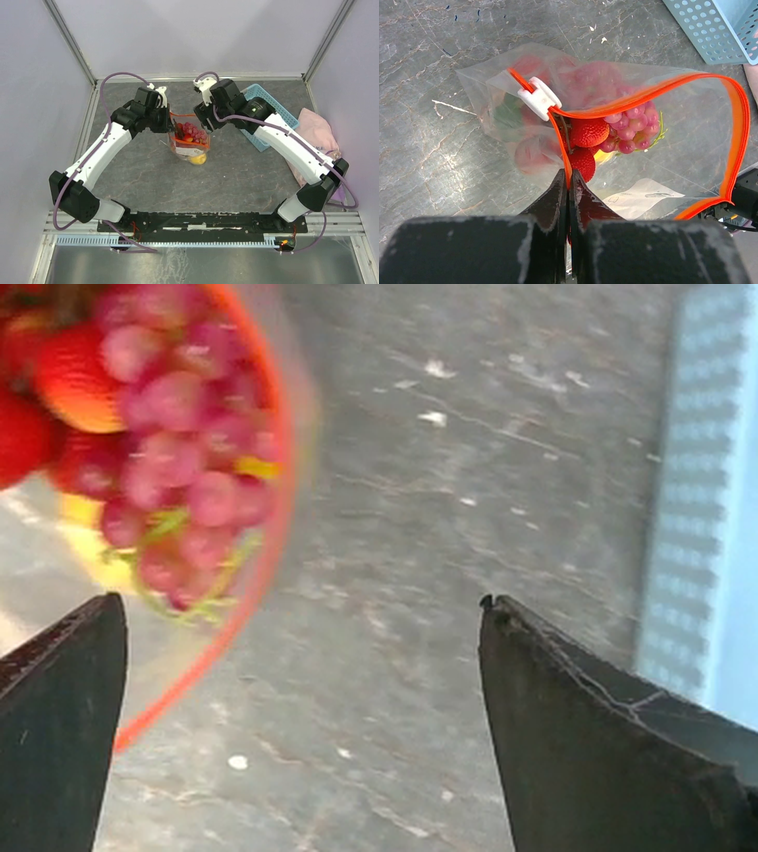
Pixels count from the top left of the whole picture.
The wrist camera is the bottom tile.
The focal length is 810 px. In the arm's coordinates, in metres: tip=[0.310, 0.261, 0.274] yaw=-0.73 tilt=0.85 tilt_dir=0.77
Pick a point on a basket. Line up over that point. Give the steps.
Basket: at (727, 534)
Going straight down, the gripper lands at: (266, 525)
Offset right in the picture ~ 0.193 m
Offset up in the picture ~ 0.000 m
Picture right, in the arm's axes = (cos(yaw), sin(yaw)) = (cos(-0.73), sin(-0.73)) = (0.745, -0.667)
Picture up, in the arm's axes = (-sin(yaw), cos(yaw)) = (0.667, 0.745)
Move = offset right * picture right + offset up * picture up = 0.193 * (0.745, -0.667) + 0.000 * (0.667, 0.745) = (0.144, -0.129) m
Target = tip + move = (0.310, 0.261) + (0.144, -0.129) = (0.454, 0.132) m
Distance to move = sqrt(0.144**2 + (-0.129)**2) = 0.193 m
Lined up already (within 0.02 m)? 0.193 >= 0.02, so no
